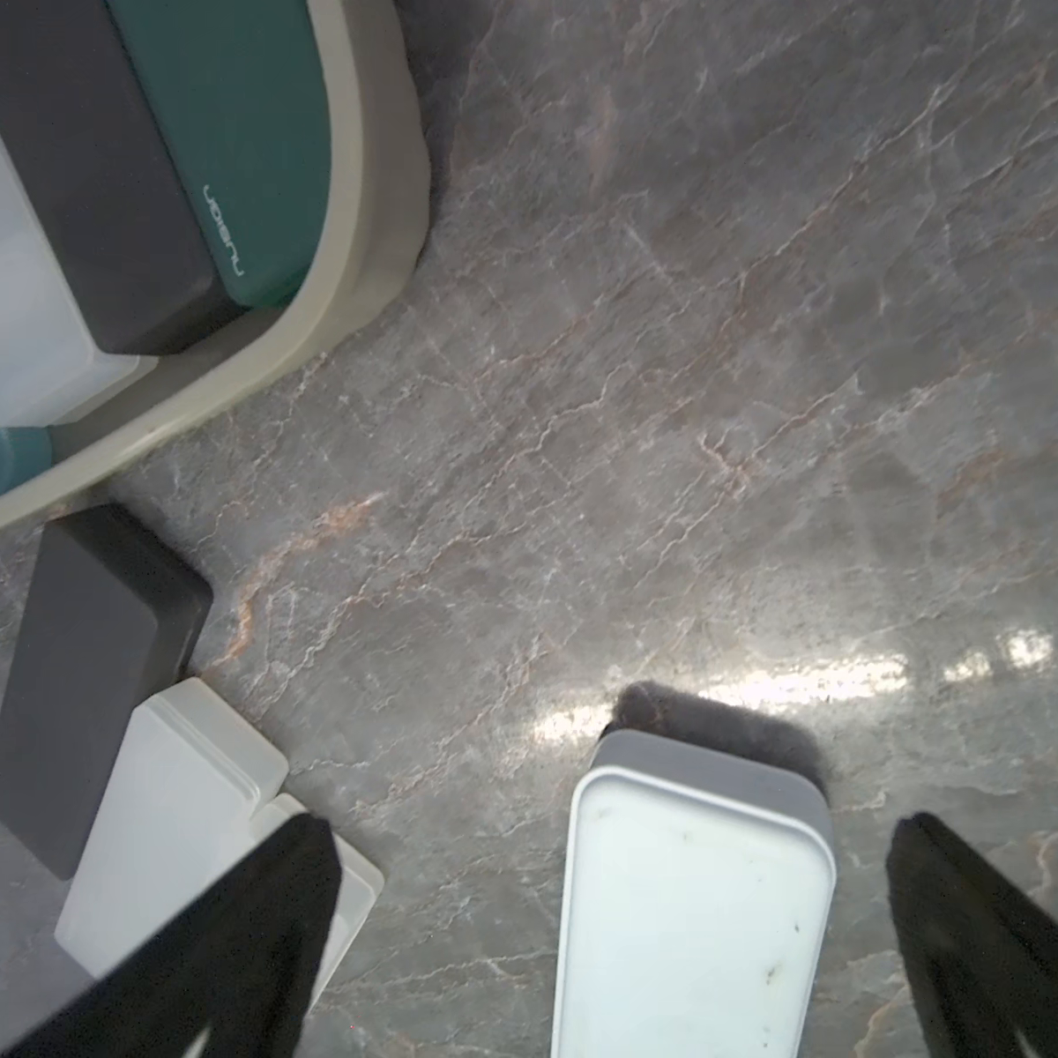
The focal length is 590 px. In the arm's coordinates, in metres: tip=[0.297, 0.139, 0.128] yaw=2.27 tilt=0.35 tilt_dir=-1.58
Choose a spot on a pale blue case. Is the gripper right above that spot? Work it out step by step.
Pale blue case: pixel (690, 916)
Where the gripper would land: (698, 591)
Gap right in the image ≈ 0.006 m
Gap up in the image ≈ -0.097 m
Image right, in the arm's axes = (cos(yaw), sin(yaw)) = (cos(2.27), sin(2.27)) = (-0.644, 0.765)
Image up, in the arm's axes = (-sin(yaw), cos(yaw)) = (-0.765, -0.644)
Move = gap right × image right + gap up × image up = 0.006 × (-0.644, 0.765) + (-0.097) × (-0.765, -0.644) = (0.070, 0.067) m
New position = tip + move = (0.297, 0.139) + (0.070, 0.067) = (0.367, 0.206) m
Length of the move = √(0.070² + 0.067²) = 0.097 m
Lined up (within 0.02 m)? 0.097 ≥ 0.02, so no
